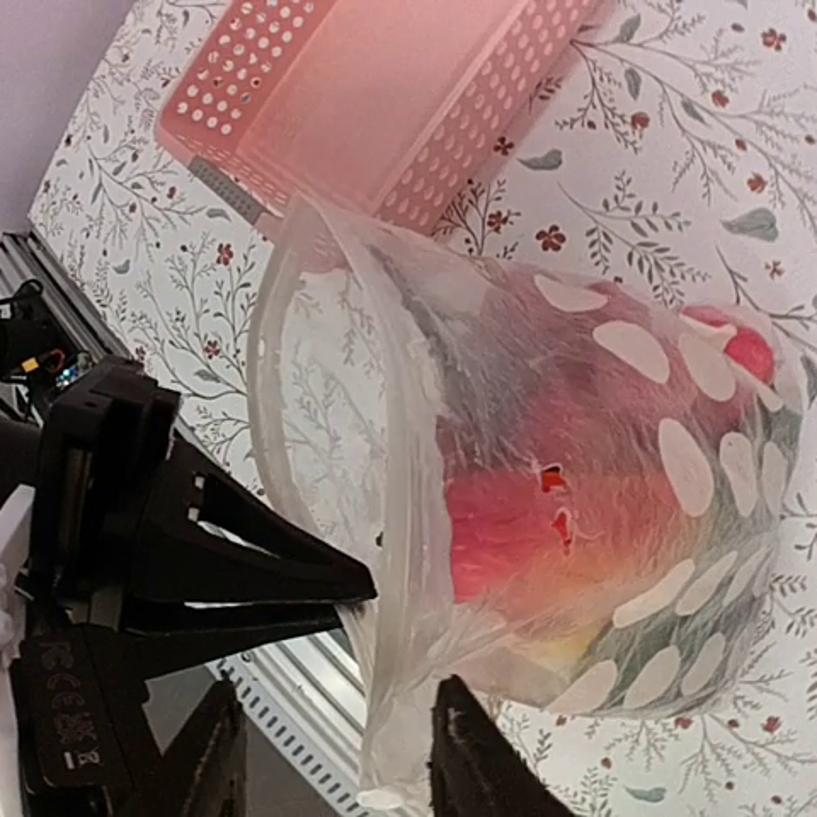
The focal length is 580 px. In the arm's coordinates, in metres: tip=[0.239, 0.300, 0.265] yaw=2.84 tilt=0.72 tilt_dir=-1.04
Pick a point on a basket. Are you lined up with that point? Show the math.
Basket: pixel (361, 106)
Going straight down, the gripper lands at: (579, 499)
Error right in the image ≈ -0.127 m
Error up in the image ≈ 0.271 m
Image right, in the arm's axes = (cos(yaw), sin(yaw)) = (cos(2.84), sin(2.84)) = (-0.955, 0.297)
Image up, in the arm's axes = (-sin(yaw), cos(yaw)) = (-0.297, -0.955)
Move = error right × image right + error up × image up = -0.127 × (-0.955, 0.297) + 0.271 × (-0.297, -0.955) = (0.041, -0.297) m
Target = tip + move = (0.239, 0.300) + (0.041, -0.297) = (0.280, 0.003) m
Distance to move = √(0.041² + (-0.297)²) = 0.300 m
Lined up (within 0.02 m)? 0.300 ≥ 0.02, so no
